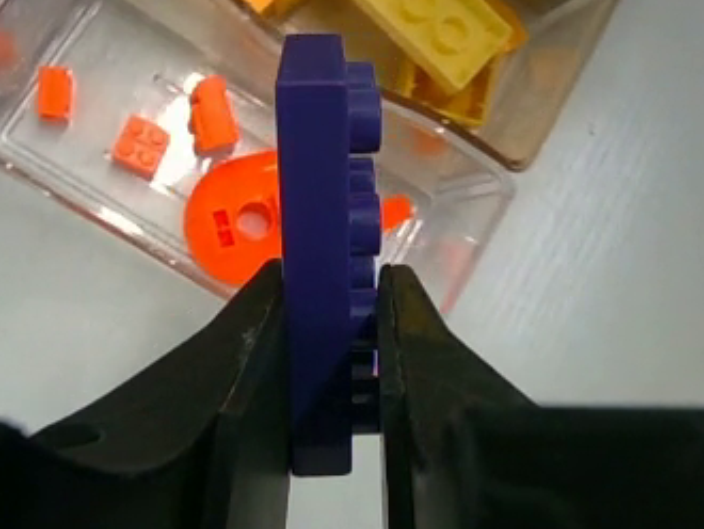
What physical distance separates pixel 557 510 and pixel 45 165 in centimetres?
28.4

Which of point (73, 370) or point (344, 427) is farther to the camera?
point (73, 370)

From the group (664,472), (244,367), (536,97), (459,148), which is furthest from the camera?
(536,97)

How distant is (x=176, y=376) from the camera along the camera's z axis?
0.311ft

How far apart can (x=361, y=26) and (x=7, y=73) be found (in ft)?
0.411

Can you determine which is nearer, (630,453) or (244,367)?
(630,453)

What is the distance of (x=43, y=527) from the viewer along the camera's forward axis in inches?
1.75

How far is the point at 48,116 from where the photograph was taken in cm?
28.2

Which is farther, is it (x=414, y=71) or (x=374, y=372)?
(x=414, y=71)

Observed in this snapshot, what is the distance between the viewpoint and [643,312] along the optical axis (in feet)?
1.130

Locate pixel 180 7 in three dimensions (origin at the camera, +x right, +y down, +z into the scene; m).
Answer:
(-0.060, -0.090, 0.287)

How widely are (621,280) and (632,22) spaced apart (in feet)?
0.361

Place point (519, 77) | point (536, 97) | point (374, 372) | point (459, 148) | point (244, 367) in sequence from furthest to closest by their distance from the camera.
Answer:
1. point (519, 77)
2. point (536, 97)
3. point (459, 148)
4. point (374, 372)
5. point (244, 367)

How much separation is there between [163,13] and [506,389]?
0.248m

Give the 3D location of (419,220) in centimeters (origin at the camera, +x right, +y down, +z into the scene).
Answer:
(2.6, -1.7, 31.8)

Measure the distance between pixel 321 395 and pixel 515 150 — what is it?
0.552 ft

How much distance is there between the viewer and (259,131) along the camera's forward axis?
30.6cm

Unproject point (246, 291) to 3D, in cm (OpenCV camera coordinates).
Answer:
(-1.6, 0.4, 12.9)

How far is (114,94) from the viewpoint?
0.295 metres

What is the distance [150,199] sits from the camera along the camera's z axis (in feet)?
0.975

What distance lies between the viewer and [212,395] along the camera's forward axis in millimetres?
89

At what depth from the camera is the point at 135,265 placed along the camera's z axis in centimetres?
29.7

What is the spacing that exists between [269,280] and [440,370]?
4.6cm
